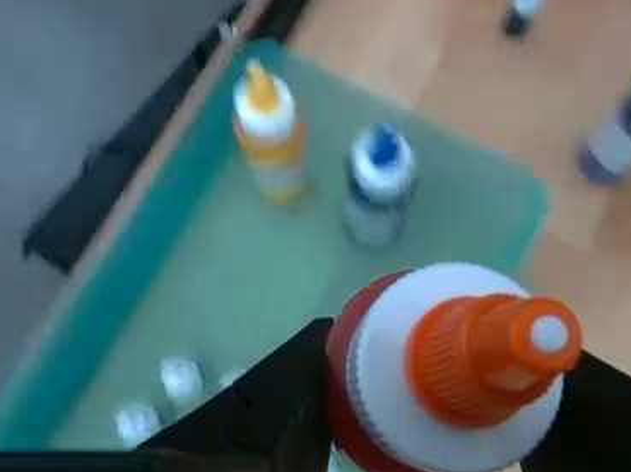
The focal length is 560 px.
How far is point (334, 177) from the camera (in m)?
0.350
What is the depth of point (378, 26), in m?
0.385
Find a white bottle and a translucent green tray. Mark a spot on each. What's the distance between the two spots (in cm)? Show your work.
White bottle: at (382, 168), depth: about 25.4 cm
Translucent green tray: at (219, 257), depth: about 32.9 cm
Difference across the image: about 10.4 cm
Depth difference = 32.9 - 25.4 = 7.5 cm
Straight-line distance = sqrt(difference across the image^2 + depth difference^2) = sqrt(10.4^2 + 7.5^2) = 12.8 cm
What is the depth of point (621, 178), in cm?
35.3
